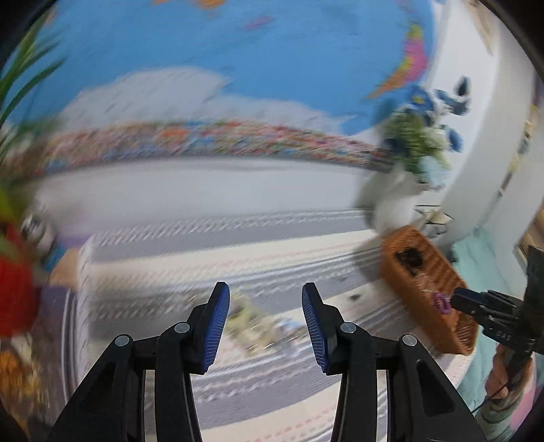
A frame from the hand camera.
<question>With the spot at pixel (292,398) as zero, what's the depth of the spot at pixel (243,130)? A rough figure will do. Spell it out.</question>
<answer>Eight centimetres.</answer>
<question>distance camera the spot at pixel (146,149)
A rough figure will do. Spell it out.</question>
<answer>Twenty-four centimetres.</answer>
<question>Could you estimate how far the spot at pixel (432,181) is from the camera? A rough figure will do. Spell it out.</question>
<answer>Thirty-one centimetres.</answer>
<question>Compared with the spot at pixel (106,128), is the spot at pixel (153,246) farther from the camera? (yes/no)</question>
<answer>Yes.</answer>
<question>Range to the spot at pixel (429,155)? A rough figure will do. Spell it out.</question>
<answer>Thirty-one centimetres.</answer>
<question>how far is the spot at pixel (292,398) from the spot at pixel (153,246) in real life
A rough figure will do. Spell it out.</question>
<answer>Twenty-nine centimetres.</answer>
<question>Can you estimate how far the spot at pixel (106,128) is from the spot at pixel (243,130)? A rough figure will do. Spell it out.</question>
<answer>Twenty centimetres.</answer>
